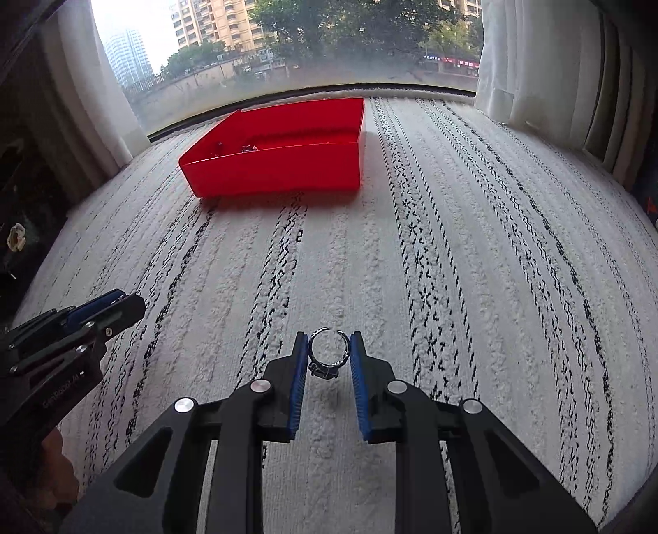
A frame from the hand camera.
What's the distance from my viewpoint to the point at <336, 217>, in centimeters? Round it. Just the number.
22
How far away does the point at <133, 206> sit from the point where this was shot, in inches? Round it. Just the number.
13
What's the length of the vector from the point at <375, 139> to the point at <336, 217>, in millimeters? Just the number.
181
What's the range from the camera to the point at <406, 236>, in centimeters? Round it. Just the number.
20
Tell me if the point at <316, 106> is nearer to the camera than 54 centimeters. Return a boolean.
True
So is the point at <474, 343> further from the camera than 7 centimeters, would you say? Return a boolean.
True
